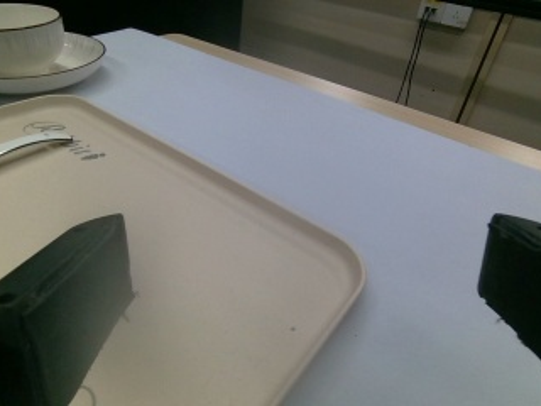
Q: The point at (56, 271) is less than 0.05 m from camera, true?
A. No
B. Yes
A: A
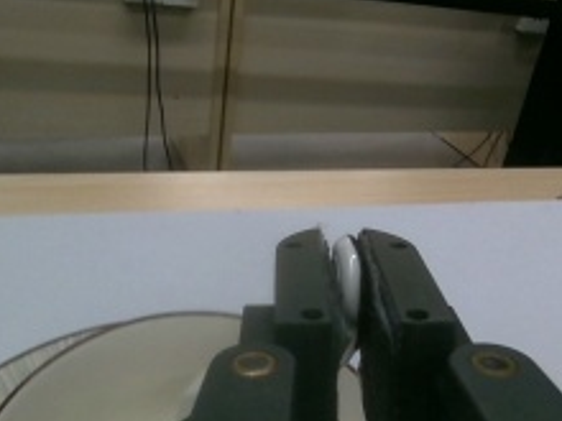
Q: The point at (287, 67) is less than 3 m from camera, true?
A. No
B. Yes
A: B
